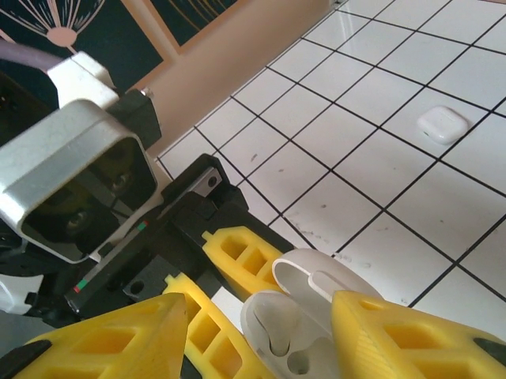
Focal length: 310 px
The span of the earbud from edge to edge is 1.3 centimetres.
The z-distance from the camera to the earbud is 10.7 centimetres.
